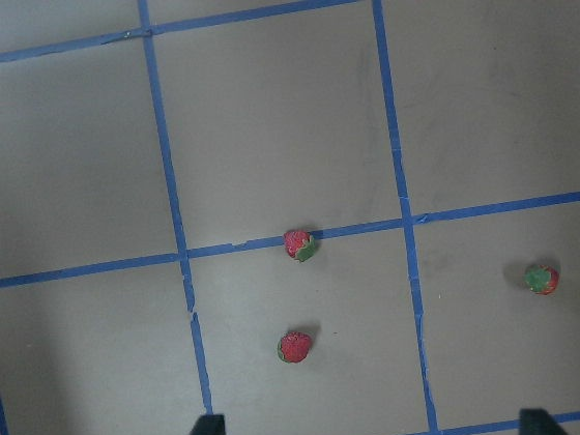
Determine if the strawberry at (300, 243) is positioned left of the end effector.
yes

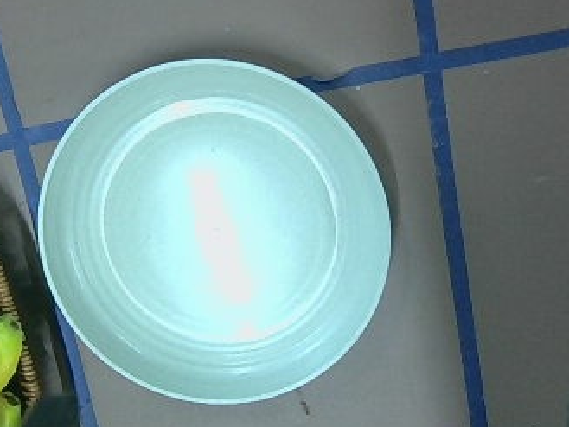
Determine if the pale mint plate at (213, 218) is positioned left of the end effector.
yes

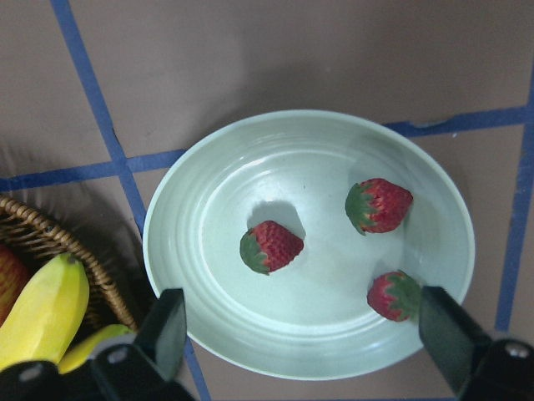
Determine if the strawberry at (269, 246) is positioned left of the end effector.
yes

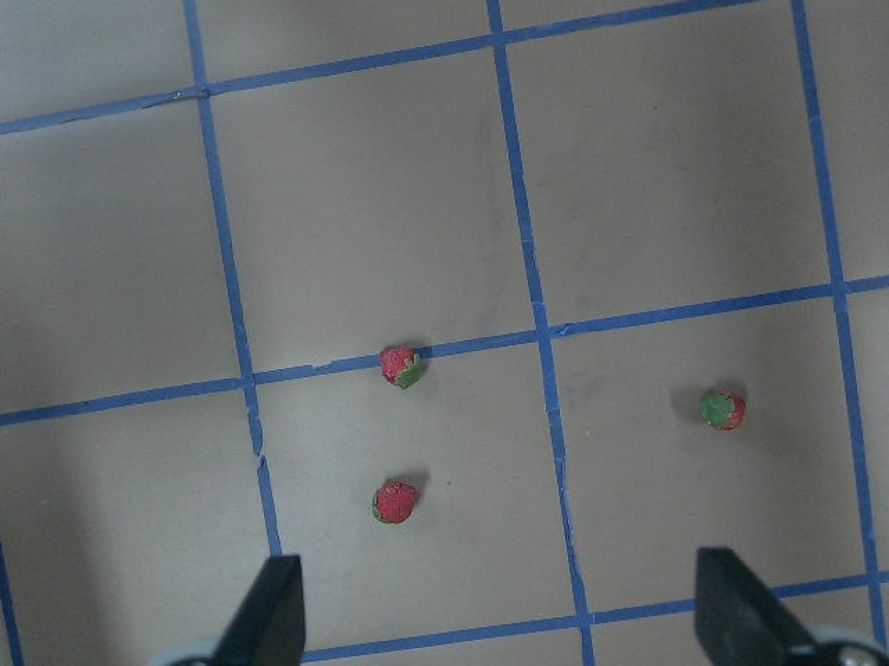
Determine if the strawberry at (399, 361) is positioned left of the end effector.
yes

